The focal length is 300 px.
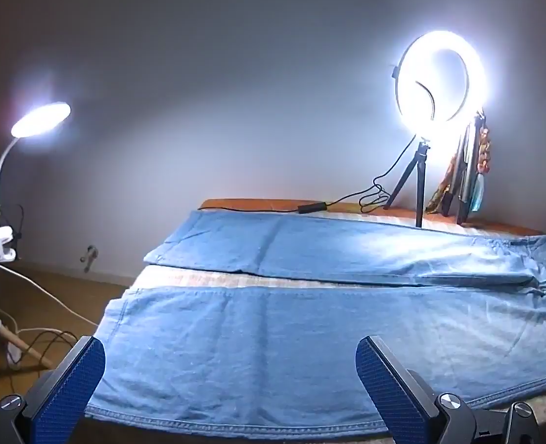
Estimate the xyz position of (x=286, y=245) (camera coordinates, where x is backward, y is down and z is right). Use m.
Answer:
(-0.524, 0.041, 0.024)

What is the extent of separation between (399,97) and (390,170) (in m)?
0.207

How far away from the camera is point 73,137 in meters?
0.706

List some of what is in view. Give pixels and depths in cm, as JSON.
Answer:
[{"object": "clip-on desk lamp", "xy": [41, 118], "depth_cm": 32.2}]

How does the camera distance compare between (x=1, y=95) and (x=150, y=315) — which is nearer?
(x=150, y=315)

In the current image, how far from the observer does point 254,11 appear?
21.97 inches

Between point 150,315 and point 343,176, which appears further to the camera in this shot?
point 343,176

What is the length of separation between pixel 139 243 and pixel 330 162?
0.594 m

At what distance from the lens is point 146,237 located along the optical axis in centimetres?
83.7

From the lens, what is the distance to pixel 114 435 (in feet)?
0.686

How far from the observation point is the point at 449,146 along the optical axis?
0.665 meters

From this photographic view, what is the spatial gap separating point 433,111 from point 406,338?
51.8 cm

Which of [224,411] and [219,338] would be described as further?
[219,338]

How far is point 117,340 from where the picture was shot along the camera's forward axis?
293 millimetres

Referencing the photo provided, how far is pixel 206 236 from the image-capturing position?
0.556m

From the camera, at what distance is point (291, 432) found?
216mm

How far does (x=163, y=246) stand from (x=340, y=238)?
32.6 centimetres

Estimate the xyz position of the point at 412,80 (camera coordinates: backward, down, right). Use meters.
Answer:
(-0.523, -0.292, 0.293)
